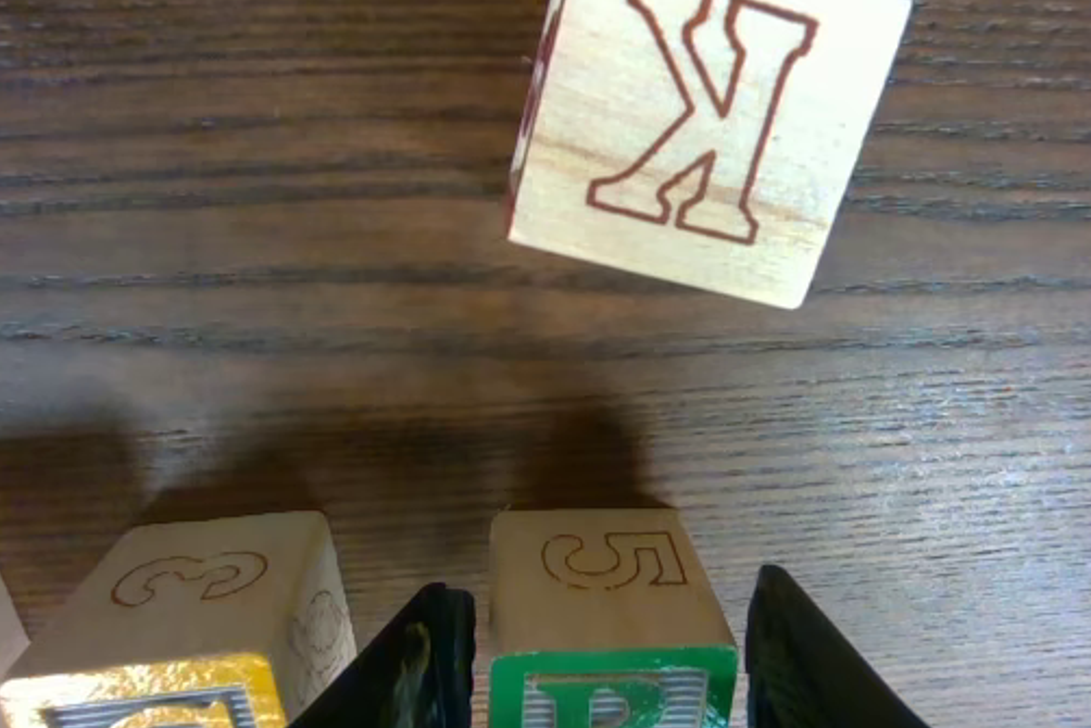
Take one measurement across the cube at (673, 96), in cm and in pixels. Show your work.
Actual size ~ 3.1 cm
Edge pixels: (538, 65), (861, 141)
Size in pixels = sqrt((861 - 538)**2 + (141 - 65)**2) = 332 px
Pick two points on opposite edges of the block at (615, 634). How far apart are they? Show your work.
Actual size ~ 2.8 cm
Edge pixels: (494, 634), (731, 634)
Size in pixels = 731 - 494 = 237 px
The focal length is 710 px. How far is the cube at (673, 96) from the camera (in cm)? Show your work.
Depth = focal length * actual size / size in pixels = 710 * 3.1 / 332 = 6.6 cm
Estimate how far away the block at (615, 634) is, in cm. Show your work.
Depth = focal length * actual size / size in pixels = 710 * 2.8 / 237 = 8.4 cm
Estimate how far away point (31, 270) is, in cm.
9.0
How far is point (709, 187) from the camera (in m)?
0.065
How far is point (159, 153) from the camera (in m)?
0.087
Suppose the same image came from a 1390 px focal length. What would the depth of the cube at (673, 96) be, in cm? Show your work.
Depth = focal length * actual size / size in pixels = 1390 * 3.1 / 332 = 13.0 cm
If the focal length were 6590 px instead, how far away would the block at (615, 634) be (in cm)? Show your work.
Depth = focal length * actual size / size in pixels = 6590 * 2.8 / 237 = 77.9 cm
